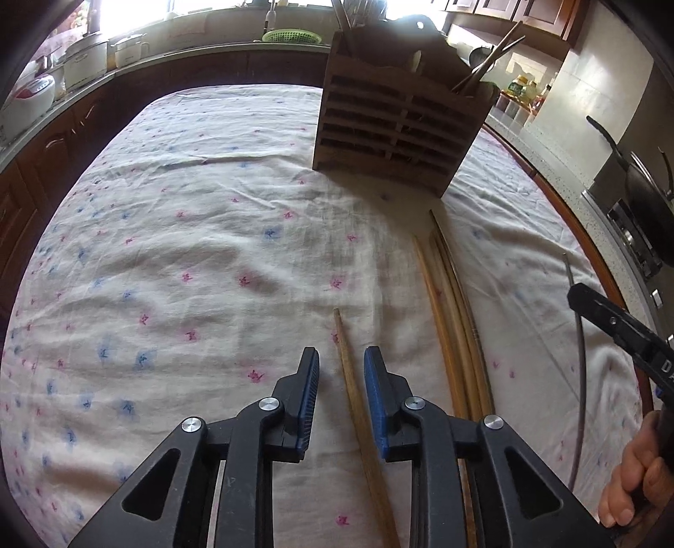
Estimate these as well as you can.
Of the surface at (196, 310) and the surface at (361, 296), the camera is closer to the surface at (196, 310).
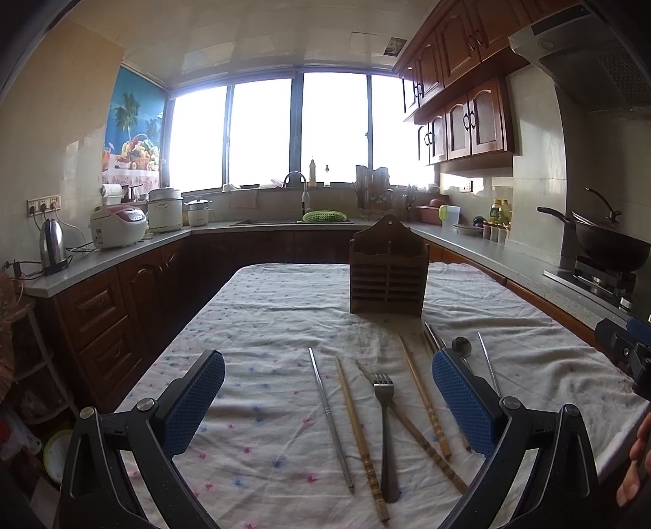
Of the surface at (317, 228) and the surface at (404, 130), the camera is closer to the surface at (317, 228).
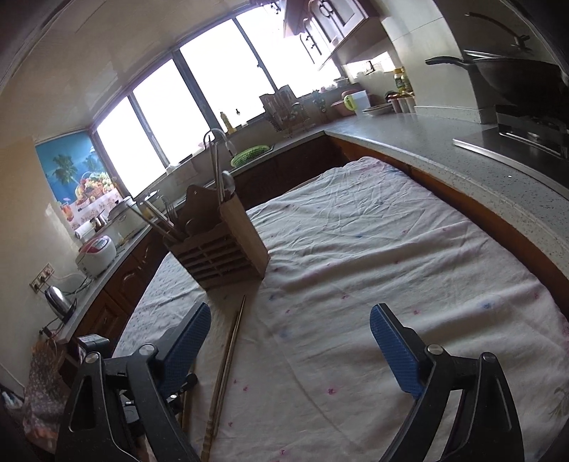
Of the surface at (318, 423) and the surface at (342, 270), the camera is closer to the surface at (318, 423).
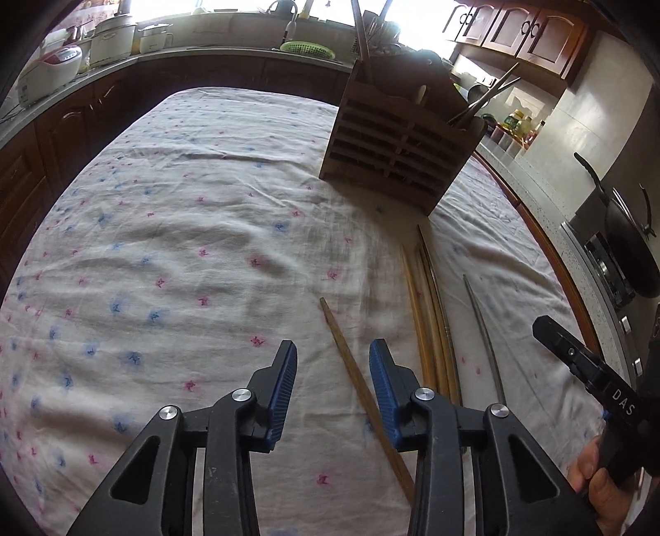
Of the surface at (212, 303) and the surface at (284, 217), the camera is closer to the surface at (212, 303).
